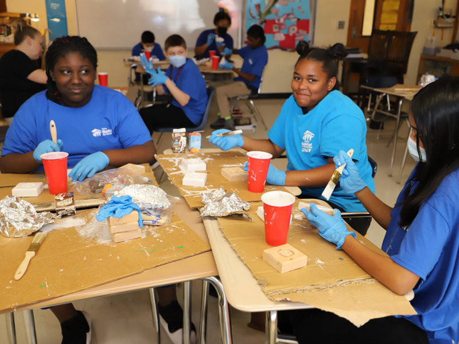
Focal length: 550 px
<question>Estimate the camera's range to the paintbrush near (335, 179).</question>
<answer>I'd estimate 1.449 m.</answer>
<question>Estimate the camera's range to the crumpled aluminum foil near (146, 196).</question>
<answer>I'd estimate 1.440 m.</answer>
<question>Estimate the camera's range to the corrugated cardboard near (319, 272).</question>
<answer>I'd estimate 1.212 m.</answer>
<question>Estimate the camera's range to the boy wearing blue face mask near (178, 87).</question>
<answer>I'd estimate 3.381 m.</answer>
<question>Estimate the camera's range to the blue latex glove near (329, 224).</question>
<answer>I'd estimate 1.310 m.</answer>
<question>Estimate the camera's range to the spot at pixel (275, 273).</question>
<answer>I'd estimate 1.204 m.</answer>
